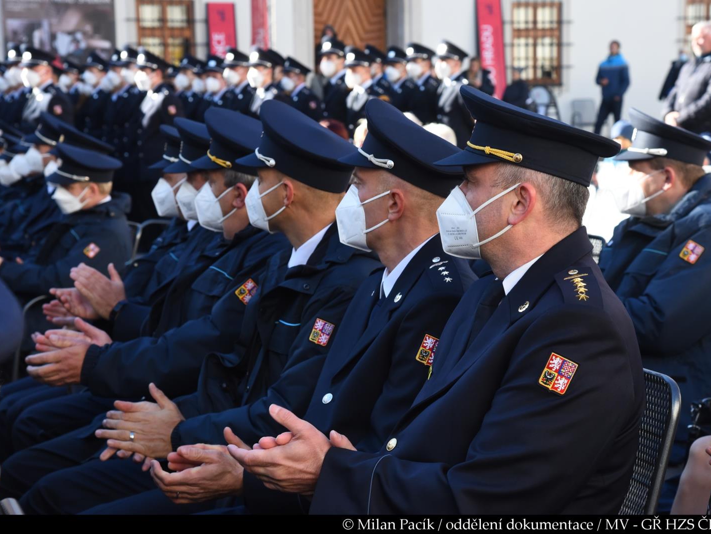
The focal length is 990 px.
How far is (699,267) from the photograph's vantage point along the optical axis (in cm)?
378

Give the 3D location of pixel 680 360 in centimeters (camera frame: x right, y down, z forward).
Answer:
(122, 35, 374)

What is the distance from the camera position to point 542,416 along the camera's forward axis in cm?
213

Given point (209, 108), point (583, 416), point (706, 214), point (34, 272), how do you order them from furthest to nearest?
point (34, 272) → point (209, 108) → point (706, 214) → point (583, 416)

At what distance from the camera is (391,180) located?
3.15m

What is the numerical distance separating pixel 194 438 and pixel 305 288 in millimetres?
631

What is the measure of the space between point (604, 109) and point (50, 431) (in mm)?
17456

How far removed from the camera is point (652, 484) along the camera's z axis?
2356mm

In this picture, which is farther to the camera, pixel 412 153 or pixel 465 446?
pixel 412 153

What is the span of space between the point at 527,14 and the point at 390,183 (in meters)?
20.1

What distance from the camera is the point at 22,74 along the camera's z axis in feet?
47.2

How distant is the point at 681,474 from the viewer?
3.19m

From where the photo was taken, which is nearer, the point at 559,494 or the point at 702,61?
the point at 559,494

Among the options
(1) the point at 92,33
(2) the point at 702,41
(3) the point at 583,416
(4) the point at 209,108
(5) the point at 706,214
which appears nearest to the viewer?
(3) the point at 583,416

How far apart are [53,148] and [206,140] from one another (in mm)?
3359

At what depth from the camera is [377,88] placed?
13162mm

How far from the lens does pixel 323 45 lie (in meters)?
15.1

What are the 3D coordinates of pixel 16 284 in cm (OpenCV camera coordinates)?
(-200, 10, 589)

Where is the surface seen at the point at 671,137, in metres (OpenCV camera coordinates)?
(1.35, -0.55, 4.23)

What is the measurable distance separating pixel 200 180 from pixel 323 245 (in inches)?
67.7

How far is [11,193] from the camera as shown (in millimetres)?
8913

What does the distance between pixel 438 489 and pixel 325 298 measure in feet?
4.16

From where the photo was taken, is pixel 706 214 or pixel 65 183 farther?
pixel 65 183
